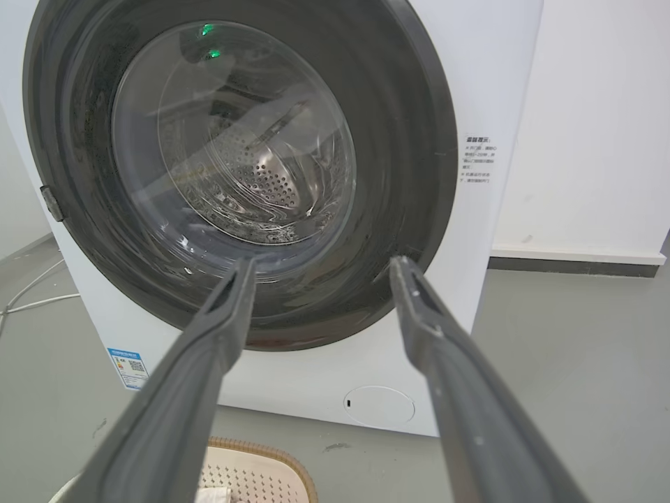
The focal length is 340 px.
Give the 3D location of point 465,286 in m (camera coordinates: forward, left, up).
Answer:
(0.423, -0.156, -0.041)

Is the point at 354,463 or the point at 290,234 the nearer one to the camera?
the point at 290,234

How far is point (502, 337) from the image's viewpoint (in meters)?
0.83

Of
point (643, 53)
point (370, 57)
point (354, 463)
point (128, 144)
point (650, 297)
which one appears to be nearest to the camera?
point (370, 57)

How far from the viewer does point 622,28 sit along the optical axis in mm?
732

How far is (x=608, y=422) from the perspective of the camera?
632 millimetres

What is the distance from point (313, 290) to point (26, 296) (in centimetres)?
108.6

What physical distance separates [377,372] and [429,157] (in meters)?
0.33

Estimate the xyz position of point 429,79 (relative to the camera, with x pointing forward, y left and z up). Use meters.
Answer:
(0.294, -0.080, 0.146)

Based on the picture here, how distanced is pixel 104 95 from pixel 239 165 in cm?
16.8

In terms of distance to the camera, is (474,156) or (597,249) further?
(597,249)

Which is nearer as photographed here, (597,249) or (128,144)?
(128,144)

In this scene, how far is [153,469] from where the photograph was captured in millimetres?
59

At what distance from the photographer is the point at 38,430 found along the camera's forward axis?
2.034 ft

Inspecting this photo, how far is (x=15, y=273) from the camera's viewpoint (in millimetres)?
1102

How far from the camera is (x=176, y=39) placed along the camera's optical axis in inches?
13.46

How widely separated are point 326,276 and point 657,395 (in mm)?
729

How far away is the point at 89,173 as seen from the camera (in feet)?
1.36

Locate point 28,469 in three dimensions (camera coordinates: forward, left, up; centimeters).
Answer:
(55.5, 53.6, -38.4)

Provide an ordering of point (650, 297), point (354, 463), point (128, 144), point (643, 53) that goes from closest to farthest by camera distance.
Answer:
point (128, 144) → point (354, 463) → point (643, 53) → point (650, 297)

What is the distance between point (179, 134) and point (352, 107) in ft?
0.78

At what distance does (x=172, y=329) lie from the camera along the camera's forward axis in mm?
546

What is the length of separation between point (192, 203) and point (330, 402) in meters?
0.39
